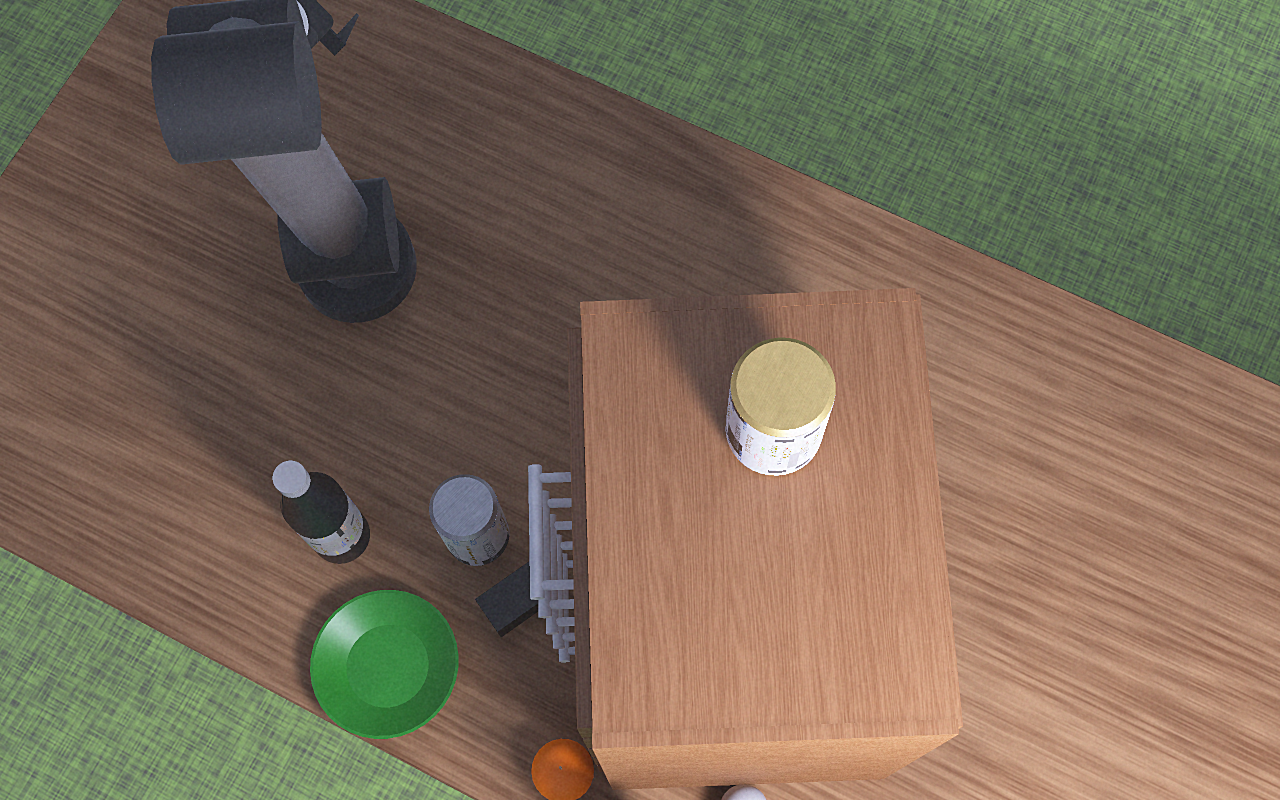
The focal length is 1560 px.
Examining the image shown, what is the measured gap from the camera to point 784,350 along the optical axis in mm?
1105

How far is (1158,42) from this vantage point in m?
2.524

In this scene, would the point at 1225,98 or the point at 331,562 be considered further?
the point at 1225,98

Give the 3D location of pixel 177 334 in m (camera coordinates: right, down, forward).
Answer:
(-0.498, -0.071, 1.685)

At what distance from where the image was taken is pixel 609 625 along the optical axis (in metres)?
1.158

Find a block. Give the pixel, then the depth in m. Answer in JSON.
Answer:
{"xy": [509, 601], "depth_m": 1.555}

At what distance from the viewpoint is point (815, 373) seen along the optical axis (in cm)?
109.9

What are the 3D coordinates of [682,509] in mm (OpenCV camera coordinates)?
(32, 83, 1184)

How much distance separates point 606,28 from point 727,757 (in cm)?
158.9

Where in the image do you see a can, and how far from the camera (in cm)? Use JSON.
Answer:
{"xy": [779, 405], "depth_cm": 109.2}

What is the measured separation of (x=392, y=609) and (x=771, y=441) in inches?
24.10

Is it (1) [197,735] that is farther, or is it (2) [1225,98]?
(2) [1225,98]

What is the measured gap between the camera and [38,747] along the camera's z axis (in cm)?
221.1

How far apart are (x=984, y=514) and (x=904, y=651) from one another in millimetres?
492

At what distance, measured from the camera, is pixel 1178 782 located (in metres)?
1.522

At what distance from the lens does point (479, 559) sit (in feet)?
5.151

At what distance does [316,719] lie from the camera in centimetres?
221.6

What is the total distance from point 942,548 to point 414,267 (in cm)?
74.2

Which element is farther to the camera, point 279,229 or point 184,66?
point 279,229
